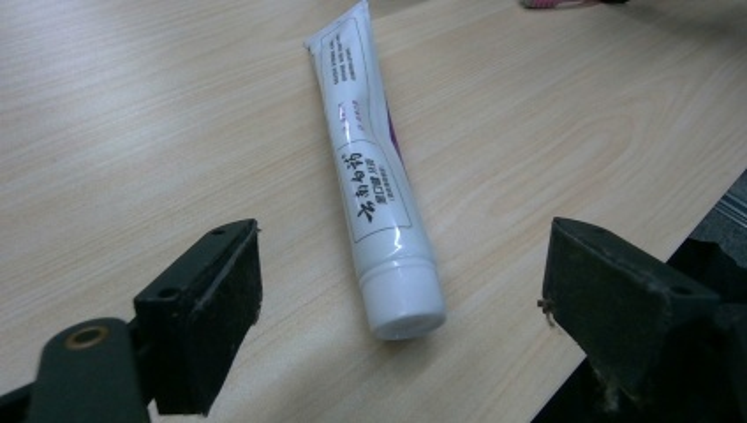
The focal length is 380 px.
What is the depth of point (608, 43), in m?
0.286
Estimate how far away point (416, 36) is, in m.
0.266
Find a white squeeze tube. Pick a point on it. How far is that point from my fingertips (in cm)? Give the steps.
Where the fingertips would meet: at (406, 237), depth ≈ 11.4 cm
White squeeze tube: at (393, 254), depth ≈ 13.2 cm
Forward = object depth - fingertip depth = 13.2 - 11.4 = 1.8 cm
Right of the fingertips ≈ -0.3 cm
Down from the fingertips ≈ 0.7 cm
Distance = √(forward² + right² + down²) = √(1.8² + (-0.3)² + 0.7²) = 2.0 cm
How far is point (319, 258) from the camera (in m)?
0.159
